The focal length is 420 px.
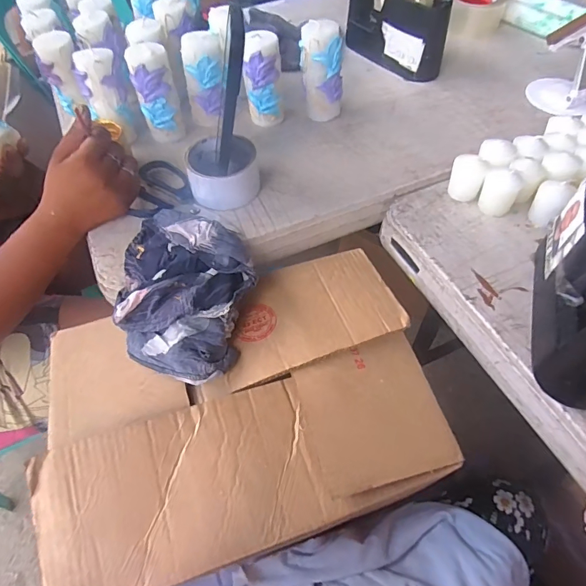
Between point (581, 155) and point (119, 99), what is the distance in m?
0.561

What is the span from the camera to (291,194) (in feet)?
1.641

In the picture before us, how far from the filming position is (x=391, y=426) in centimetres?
37.8

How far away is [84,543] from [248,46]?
547 millimetres

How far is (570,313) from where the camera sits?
33.7cm

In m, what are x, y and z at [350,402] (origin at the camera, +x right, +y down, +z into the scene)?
(0.054, 0.104, 0.394)

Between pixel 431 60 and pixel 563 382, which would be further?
pixel 431 60

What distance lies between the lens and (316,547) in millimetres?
420

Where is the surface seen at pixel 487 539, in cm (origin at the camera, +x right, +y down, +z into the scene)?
(19.6, 24.8, 41.7)

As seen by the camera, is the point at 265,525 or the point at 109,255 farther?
the point at 109,255

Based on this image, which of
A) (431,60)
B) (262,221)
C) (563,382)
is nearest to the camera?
(563,382)

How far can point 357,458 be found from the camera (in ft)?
1.176

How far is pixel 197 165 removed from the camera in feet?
1.648

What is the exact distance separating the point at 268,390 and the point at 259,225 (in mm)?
187

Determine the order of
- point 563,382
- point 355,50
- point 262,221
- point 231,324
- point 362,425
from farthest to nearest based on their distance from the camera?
point 355,50, point 262,221, point 231,324, point 362,425, point 563,382

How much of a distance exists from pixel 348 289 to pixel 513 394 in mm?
191

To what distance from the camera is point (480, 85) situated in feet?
2.127

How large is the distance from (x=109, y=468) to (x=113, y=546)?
0.059m

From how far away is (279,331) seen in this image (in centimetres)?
43.6

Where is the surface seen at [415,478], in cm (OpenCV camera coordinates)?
(10.5, 16.0, 35.8)

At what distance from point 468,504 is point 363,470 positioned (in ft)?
0.581

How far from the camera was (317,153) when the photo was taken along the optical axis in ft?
1.818

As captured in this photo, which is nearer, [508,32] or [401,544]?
[401,544]
